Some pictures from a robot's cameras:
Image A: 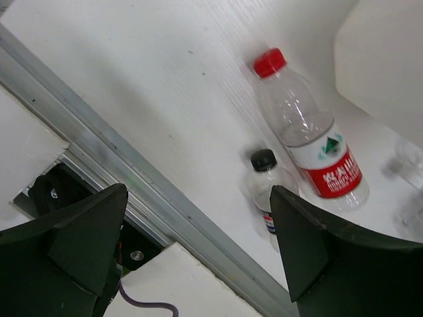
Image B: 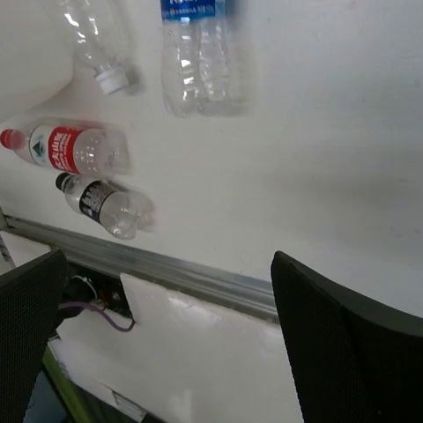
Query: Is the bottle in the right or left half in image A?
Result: right
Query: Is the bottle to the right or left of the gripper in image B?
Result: left
